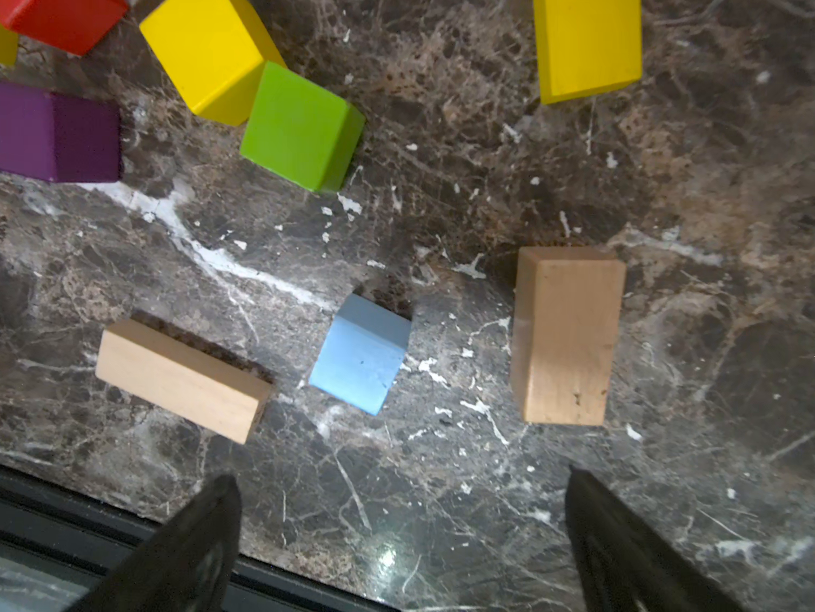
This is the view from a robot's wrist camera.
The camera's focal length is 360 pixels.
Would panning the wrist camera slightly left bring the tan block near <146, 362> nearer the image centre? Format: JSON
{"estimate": "yes"}
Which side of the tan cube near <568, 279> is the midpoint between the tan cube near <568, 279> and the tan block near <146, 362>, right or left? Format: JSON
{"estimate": "left"}
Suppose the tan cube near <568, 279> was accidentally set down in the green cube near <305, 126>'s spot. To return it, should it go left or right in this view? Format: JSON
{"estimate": "right"}
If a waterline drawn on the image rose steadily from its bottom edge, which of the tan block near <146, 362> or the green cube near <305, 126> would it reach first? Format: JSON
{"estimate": "the tan block"}
